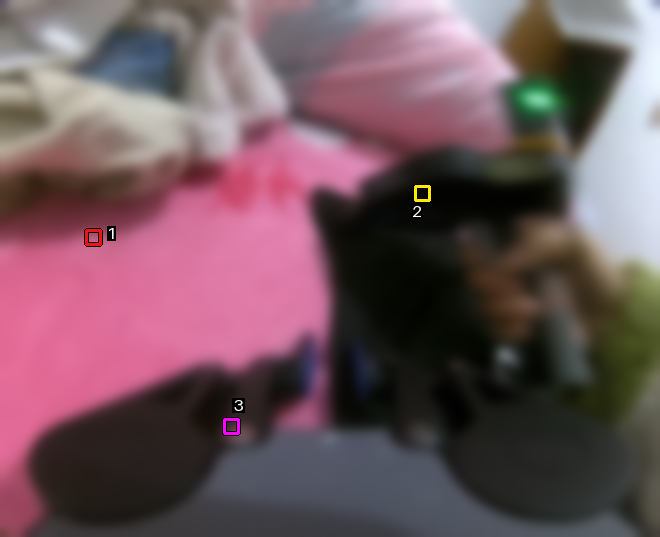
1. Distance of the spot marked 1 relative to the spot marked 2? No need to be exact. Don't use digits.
One hundred eighty-six millimetres.
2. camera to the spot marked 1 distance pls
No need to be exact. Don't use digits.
One hundred thirty-seven millimetres.
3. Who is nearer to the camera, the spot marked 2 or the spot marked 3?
The spot marked 3.
